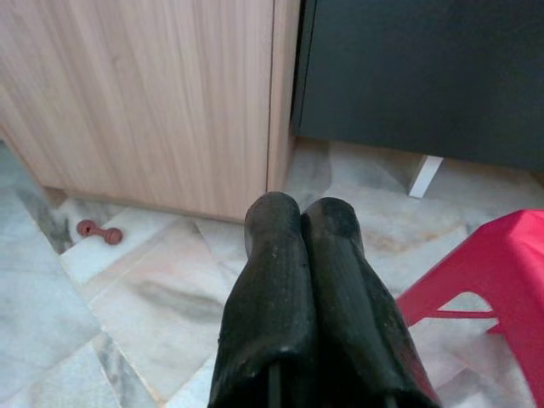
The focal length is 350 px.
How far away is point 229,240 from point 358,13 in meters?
0.536

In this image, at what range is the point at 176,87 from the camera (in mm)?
525

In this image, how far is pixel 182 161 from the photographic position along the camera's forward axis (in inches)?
25.49

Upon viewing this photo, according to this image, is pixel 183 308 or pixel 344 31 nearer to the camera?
pixel 344 31

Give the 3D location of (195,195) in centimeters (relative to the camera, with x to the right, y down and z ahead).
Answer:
(-16.5, -1.6, 72.0)

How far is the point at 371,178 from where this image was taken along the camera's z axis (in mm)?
966

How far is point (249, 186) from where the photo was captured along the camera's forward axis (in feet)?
2.191

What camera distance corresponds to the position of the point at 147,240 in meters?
0.800

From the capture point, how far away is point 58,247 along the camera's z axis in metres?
0.776

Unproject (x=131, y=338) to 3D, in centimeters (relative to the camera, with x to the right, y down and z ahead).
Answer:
(-27.5, 26.4, 65.8)

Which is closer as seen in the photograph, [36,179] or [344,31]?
[344,31]

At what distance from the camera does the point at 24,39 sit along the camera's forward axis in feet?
1.670

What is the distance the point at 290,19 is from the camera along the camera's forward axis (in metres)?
0.475

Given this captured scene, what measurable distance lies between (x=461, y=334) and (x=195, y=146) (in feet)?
2.124

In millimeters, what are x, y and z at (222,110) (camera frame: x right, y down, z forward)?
(-82, -147, 543)

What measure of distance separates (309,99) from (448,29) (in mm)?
262

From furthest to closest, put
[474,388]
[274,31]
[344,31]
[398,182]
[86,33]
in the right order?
[398,182] → [474,388] → [344,31] → [86,33] → [274,31]

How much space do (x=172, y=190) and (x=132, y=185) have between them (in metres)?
0.093

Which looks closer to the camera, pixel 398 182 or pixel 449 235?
pixel 449 235

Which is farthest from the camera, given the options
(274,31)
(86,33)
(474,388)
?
(474,388)

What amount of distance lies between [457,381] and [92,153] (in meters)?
0.832

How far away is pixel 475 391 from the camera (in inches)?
24.79

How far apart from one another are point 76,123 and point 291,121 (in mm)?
416
